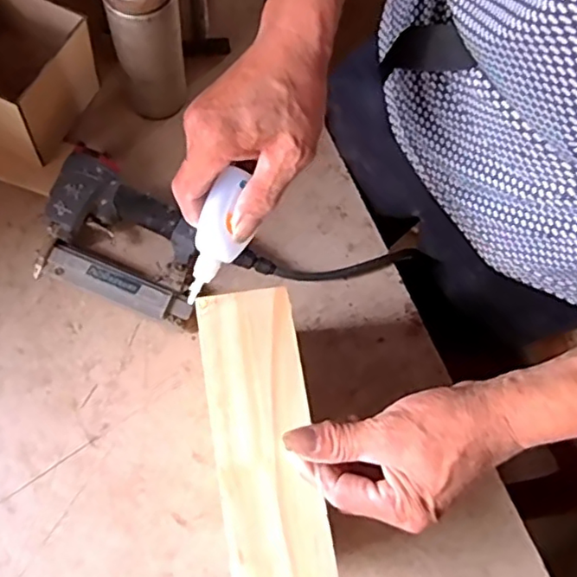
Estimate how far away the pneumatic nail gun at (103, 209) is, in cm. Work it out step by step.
Edge pixels: (46, 206), (194, 257)
Physical size ≈ 16.7 cm
Size in pixels = √((194 − 46)² + (257 − 206)²) = 157 px
Focal length ≈ 600 px
Distance from the camera = focal length × physical size / size in pixels = 600 × 16.7 / 157 = 63.8 cm
